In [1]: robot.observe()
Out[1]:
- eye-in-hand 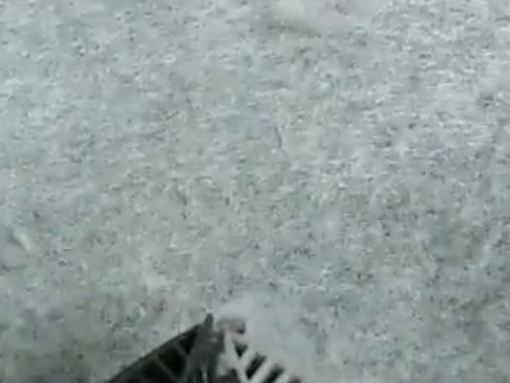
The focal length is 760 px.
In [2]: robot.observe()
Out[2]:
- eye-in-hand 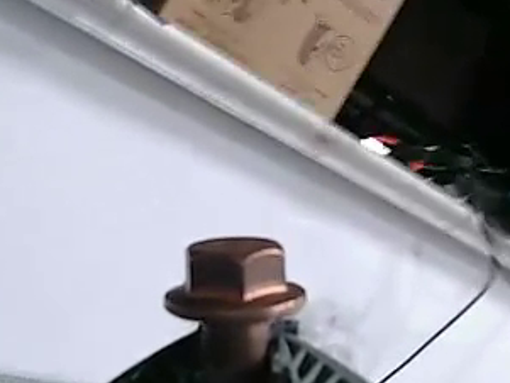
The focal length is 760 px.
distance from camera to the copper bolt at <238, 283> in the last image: 120 millimeters.
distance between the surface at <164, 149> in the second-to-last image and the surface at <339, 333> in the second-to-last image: 93 millimeters.
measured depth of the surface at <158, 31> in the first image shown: 307 millimeters.
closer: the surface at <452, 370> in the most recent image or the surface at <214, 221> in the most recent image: The surface at <214, 221> in the most recent image.
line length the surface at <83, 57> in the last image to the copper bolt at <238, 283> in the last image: 390 millimeters.
